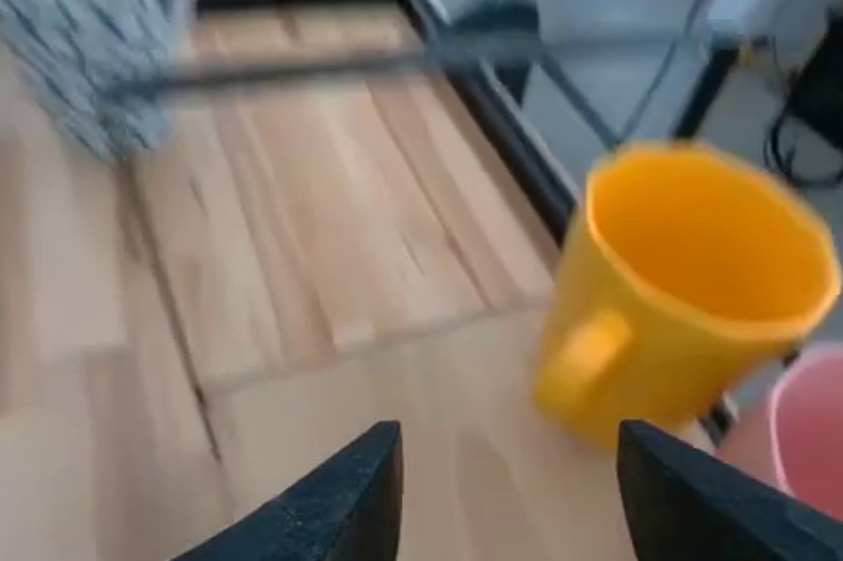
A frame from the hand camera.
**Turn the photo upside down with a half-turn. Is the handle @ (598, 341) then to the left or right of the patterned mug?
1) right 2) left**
2

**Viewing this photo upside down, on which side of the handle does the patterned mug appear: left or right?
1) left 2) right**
2

